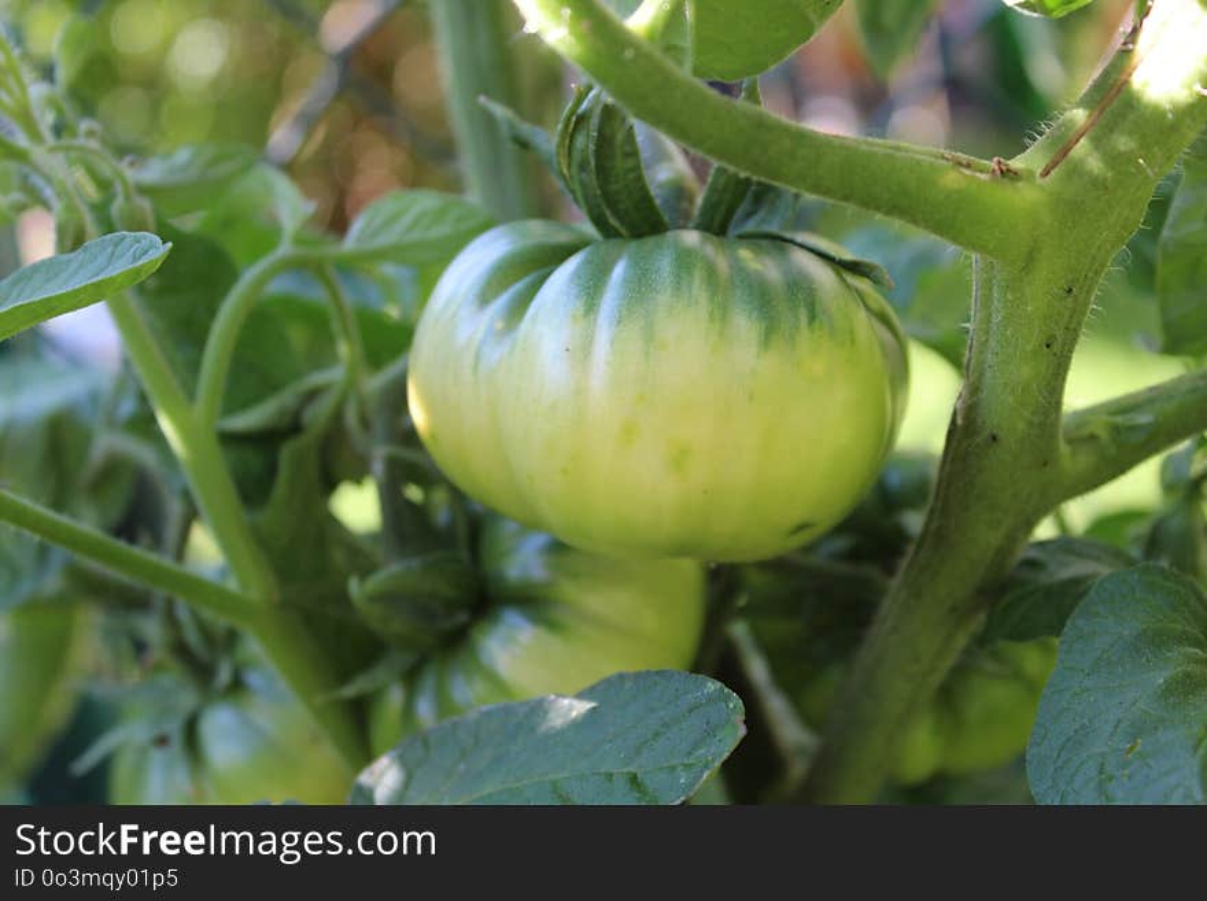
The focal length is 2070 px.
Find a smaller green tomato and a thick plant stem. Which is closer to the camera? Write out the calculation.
Smaller green tomato: at (547, 630), depth ≈ 37.7 cm
Thick plant stem: at (962, 517), depth ≈ 33.9 cm
Comparison: 33.9 < 37.7
Closer to the camera: thick plant stem
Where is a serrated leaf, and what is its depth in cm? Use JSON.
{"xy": [568, 748], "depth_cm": 30.5}
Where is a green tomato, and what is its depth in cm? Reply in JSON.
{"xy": [656, 390], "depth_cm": 31.0}
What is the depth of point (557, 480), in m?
0.320
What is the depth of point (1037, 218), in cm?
30.1
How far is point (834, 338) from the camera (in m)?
0.316
